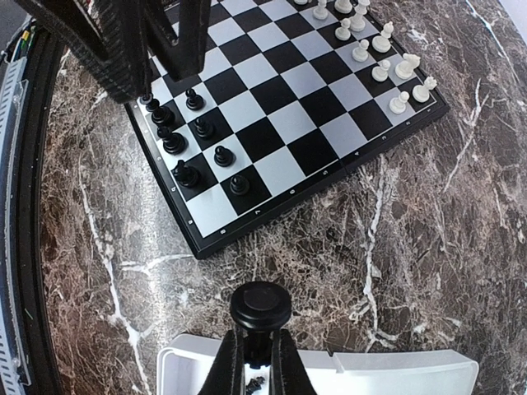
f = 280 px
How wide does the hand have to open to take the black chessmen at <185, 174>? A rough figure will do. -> approximately 0.02 m
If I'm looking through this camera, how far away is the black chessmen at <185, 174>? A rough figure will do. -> approximately 0.22 m
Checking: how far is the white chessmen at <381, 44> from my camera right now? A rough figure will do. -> approximately 0.23 m
